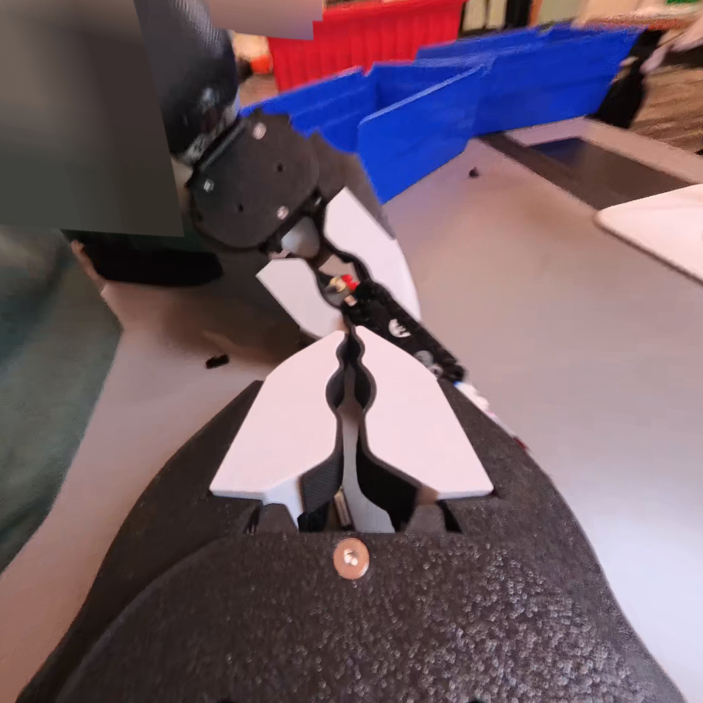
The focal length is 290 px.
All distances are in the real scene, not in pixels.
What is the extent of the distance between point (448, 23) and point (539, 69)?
0.967 feet

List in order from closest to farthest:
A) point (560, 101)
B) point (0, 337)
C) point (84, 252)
point (0, 337) < point (84, 252) < point (560, 101)

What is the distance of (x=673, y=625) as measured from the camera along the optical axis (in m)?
0.123

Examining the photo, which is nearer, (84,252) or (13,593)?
(13,593)

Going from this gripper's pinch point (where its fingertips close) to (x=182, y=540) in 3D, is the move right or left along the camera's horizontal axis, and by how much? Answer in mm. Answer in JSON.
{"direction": "left", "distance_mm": 32}

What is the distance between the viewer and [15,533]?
0.167 meters

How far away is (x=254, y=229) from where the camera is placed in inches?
6.52

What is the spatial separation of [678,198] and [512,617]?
476 mm

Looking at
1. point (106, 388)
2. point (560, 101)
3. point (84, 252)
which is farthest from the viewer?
point (560, 101)

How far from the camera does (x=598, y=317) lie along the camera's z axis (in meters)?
0.232

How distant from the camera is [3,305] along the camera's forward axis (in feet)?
0.610

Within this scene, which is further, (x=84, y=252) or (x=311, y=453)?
(x=84, y=252)

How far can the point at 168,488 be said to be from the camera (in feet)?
0.211

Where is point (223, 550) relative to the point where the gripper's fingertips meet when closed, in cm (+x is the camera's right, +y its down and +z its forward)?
(-2.2, 4.2, -9.4)

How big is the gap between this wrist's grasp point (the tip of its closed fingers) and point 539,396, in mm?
140

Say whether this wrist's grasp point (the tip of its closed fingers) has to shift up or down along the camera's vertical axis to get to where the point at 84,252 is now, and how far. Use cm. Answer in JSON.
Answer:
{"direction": "up", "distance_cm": 11.0}

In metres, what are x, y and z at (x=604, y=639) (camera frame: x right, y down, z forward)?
(0.038, 0.043, 0.044)

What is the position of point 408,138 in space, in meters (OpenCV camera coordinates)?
(0.069, -0.256, 0.355)

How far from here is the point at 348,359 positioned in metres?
0.127

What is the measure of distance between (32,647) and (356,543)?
20.4 cm

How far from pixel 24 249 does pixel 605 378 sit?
403 mm

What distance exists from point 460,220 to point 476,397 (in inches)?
10.99

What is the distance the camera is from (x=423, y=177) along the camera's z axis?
432 mm

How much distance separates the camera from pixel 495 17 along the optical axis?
344.0cm

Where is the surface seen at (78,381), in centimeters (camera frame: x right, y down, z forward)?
(-20.7, 2.3, 22.4)

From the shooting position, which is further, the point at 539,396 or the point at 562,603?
the point at 539,396

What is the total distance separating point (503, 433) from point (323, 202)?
0.514 feet
